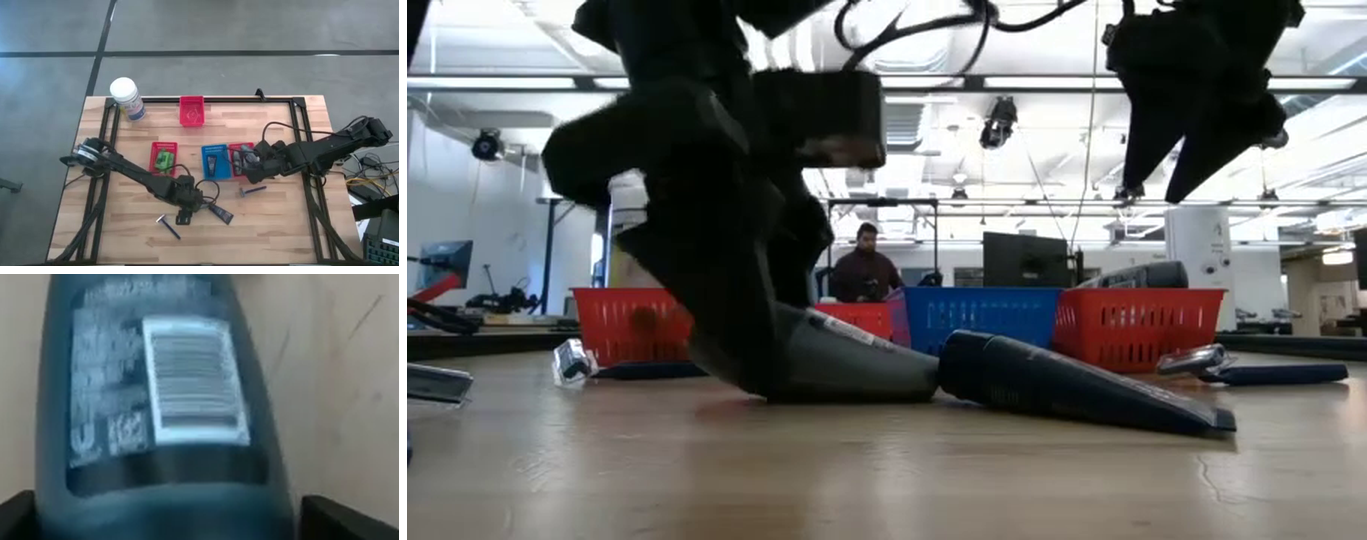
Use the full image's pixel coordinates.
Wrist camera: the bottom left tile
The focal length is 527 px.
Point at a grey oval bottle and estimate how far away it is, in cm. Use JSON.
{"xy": [159, 435], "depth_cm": 7.4}
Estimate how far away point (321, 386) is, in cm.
10.8
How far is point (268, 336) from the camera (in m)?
0.11
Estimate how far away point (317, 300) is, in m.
0.11
